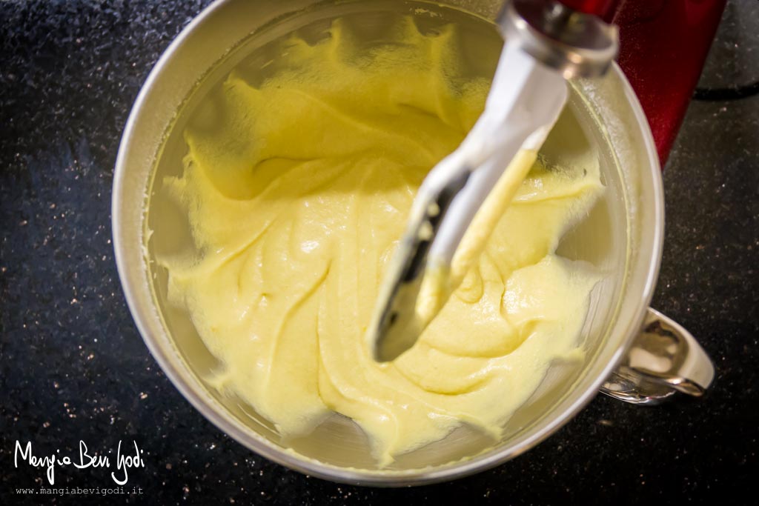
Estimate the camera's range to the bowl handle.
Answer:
17.2 inches.
